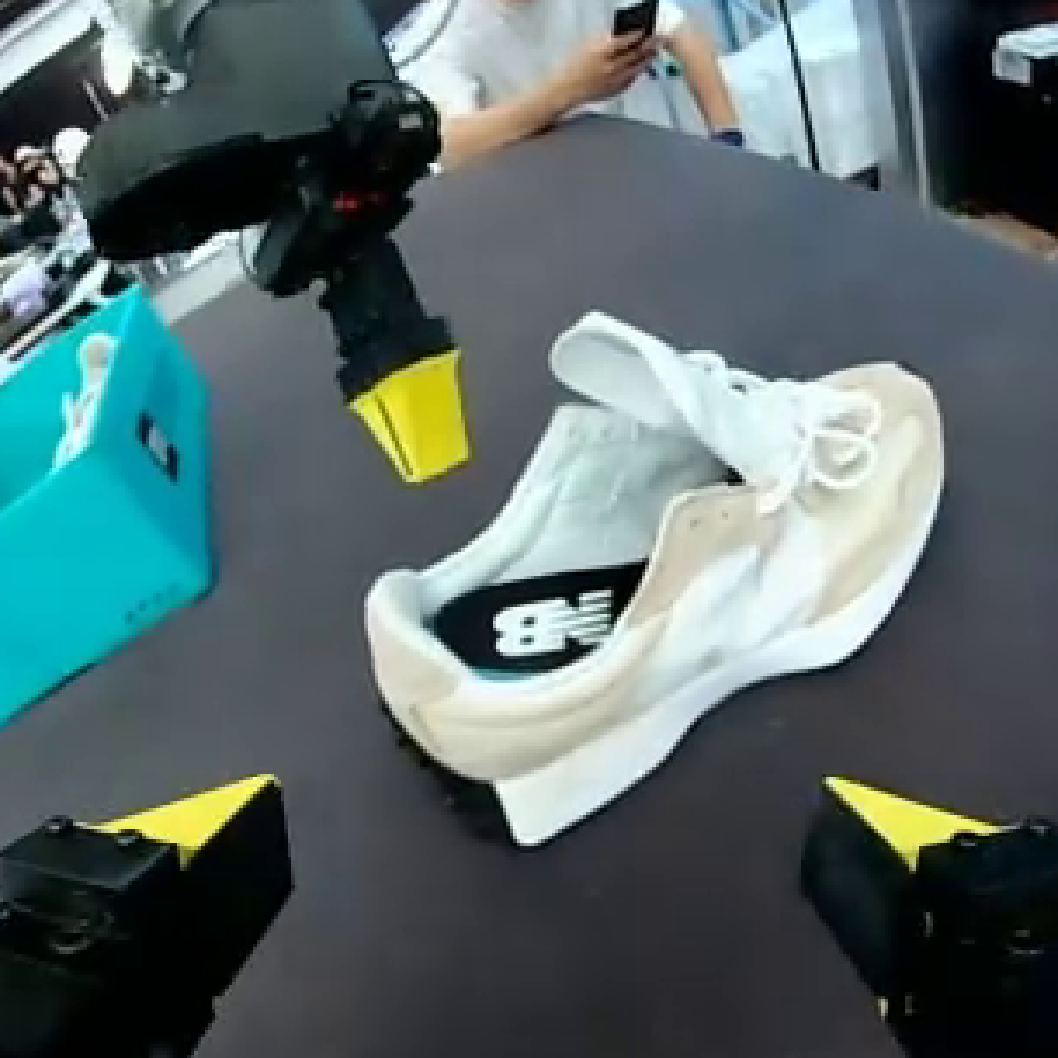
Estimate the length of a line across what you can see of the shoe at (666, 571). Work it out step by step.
Real size ≈ 14.1 cm
Edge pixels: (527, 468), (799, 671)
Size in pixels = √((799 - 527)² + (671 - 468)²) = 339 px
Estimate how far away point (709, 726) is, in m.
0.301
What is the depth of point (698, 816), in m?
0.274
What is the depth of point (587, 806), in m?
0.281
